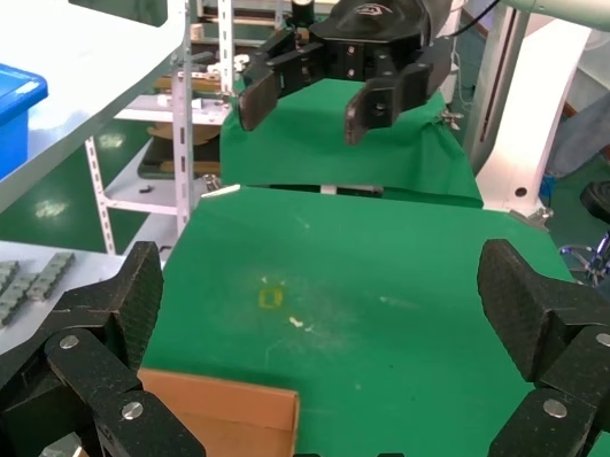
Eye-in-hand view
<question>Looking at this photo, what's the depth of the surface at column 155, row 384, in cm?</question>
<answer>50.8</answer>
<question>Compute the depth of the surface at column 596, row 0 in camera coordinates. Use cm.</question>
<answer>53.7</answer>
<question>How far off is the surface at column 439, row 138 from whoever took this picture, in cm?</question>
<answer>136.4</answer>
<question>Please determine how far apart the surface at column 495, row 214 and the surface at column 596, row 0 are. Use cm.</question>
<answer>42.9</answer>
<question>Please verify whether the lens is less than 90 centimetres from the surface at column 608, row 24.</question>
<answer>Yes.</answer>
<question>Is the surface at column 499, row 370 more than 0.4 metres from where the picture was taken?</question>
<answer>Yes.</answer>
